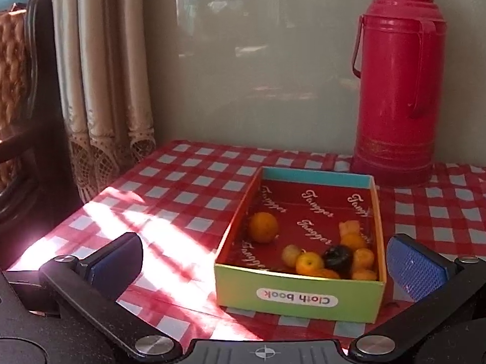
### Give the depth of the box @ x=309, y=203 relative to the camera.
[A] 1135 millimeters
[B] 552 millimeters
B

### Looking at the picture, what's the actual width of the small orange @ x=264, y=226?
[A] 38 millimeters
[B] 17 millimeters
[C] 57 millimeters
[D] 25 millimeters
A

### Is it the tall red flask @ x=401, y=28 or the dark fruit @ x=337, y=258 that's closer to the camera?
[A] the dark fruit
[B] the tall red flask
A

